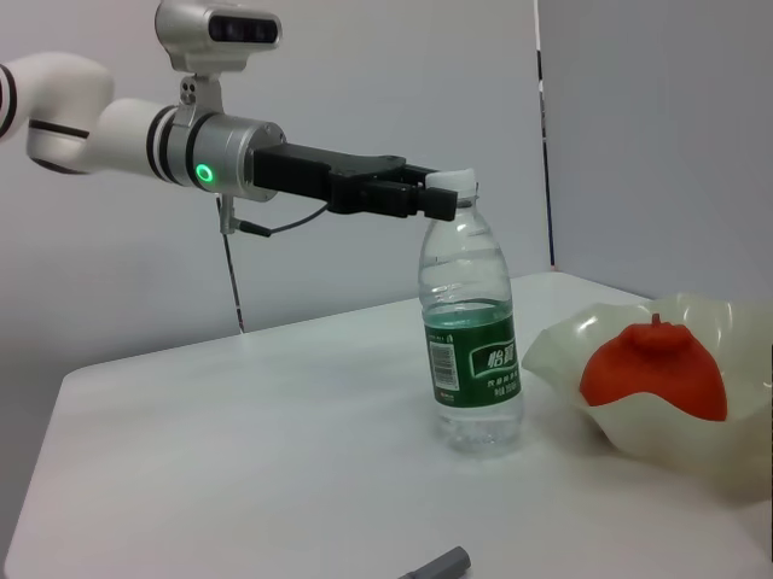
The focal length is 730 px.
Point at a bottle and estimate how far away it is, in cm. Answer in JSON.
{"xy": [465, 296], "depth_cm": 46.4}
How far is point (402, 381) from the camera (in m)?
0.634
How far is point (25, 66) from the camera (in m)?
0.503
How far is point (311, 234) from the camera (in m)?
0.864
